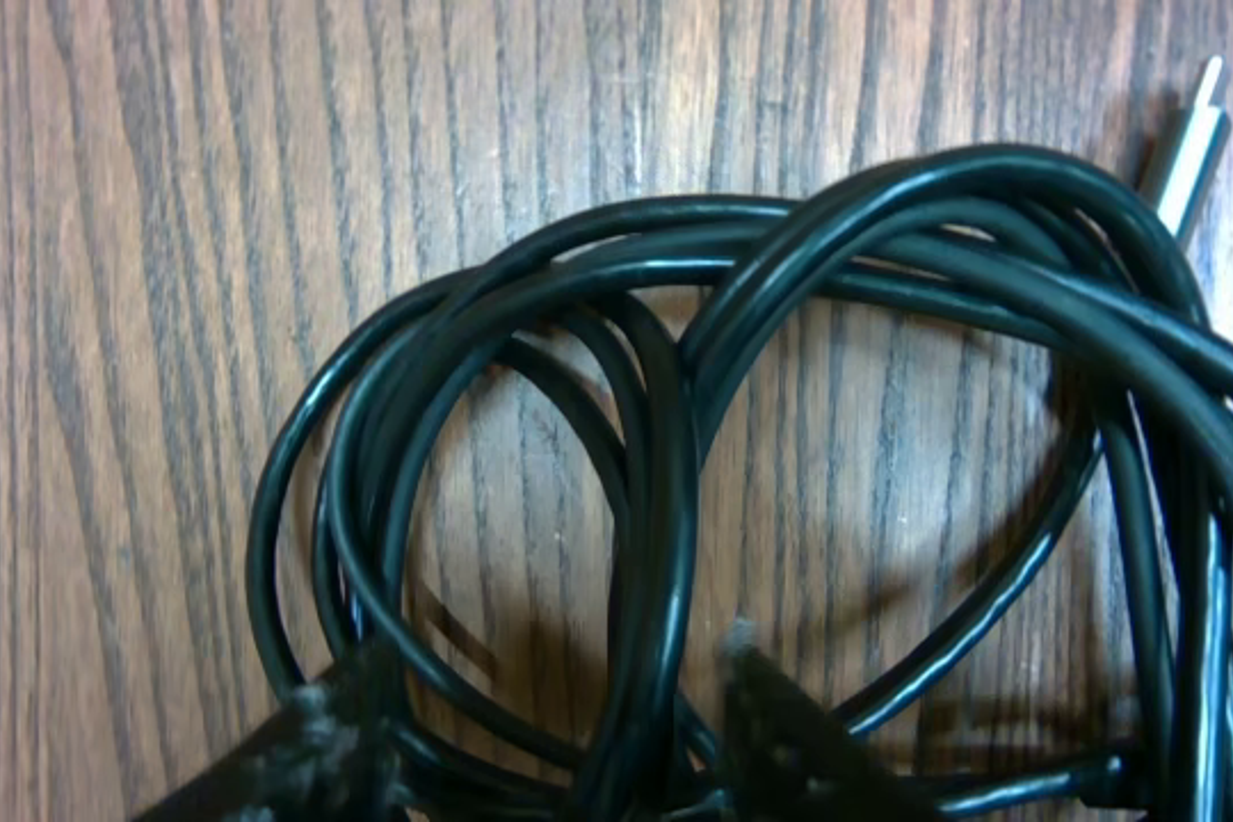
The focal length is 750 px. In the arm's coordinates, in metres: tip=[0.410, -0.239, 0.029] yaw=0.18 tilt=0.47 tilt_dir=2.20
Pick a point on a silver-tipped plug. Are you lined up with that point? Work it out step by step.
Silver-tipped plug: pixel (1195, 135)
Spot straight below the gripper: (609, 600)
Error right in the image ≈ 0.082 m
Error up in the image ≈ 0.072 m
Image right, in the arm's axes = (cos(yaw), sin(yaw)) = (cos(0.18), sin(0.18)) = (0.984, 0.179)
Image up, in the arm's axes = (-sin(yaw), cos(yaw)) = (-0.179, 0.984)
Move = error right · image right + error up · image up = 0.082 · (0.984, 0.179) + 0.072 · (-0.179, 0.984) = (0.068, 0.086) m
New position = tip + move = (0.410, -0.239) + (0.068, 0.086) = (0.478, -0.153) m
Length of the move = √(0.068² + 0.086²) = 0.110 m
Lined up (within 0.02 m)? 0.110 ≥ 0.02, so no
